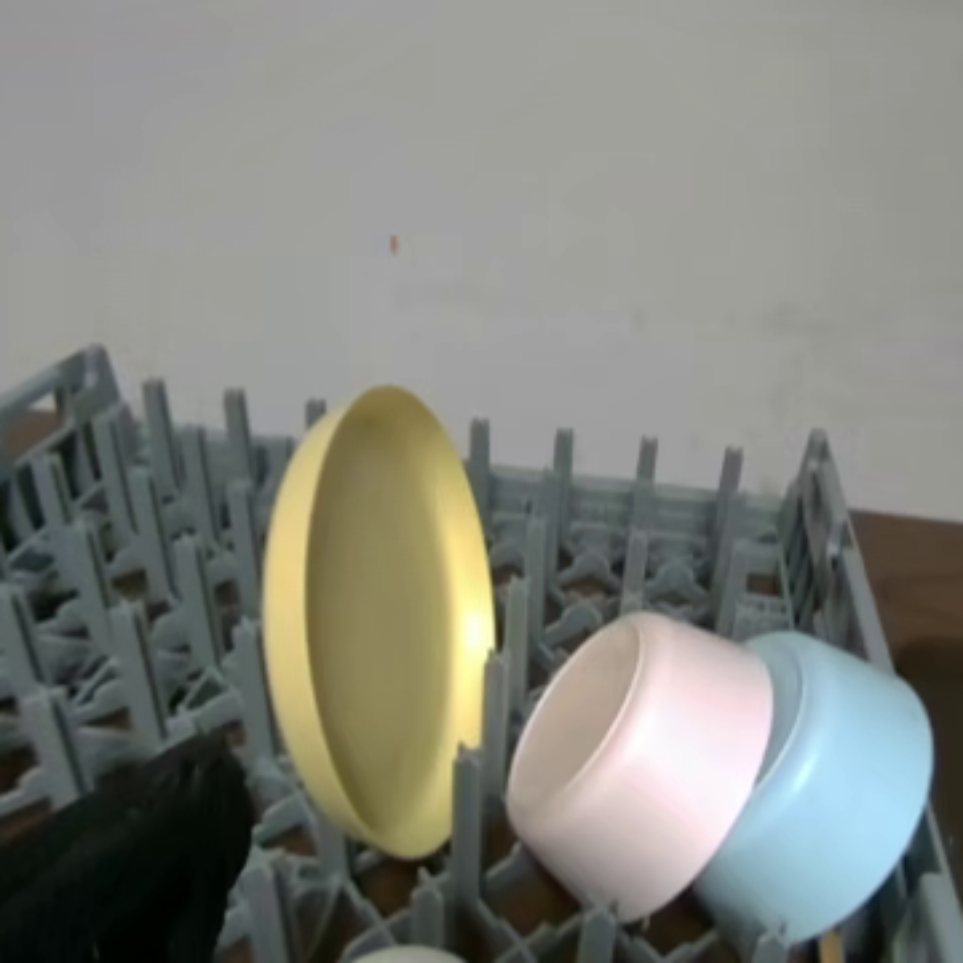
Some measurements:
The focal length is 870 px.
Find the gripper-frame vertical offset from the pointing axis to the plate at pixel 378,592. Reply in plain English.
The gripper's vertical error to the plate at pixel 378,592, expressed in its own frame, is 12.6cm down.
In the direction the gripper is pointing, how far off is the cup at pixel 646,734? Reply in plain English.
The along-axis distance from the fingertips to the cup at pixel 646,734 works out to 15.5cm.
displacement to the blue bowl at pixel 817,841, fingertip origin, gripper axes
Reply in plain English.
My fingers reach the blue bowl once I move 6.9cm to the right, 16.0cm down and 13.4cm forward.
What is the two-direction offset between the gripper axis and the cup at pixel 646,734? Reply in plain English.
The alignment correction needed for the cup at pixel 646,734 in gripper coordinates is 1.3cm to the right and 13.3cm down.
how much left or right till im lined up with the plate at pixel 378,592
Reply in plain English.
The TCP must translate sideways to align with the plate at pixel 378,592, by 9.5cm to the left.
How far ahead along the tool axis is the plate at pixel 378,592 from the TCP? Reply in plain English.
For the fingertips to be even with the plate at pixel 378,592, the arm must advance 23.0cm.
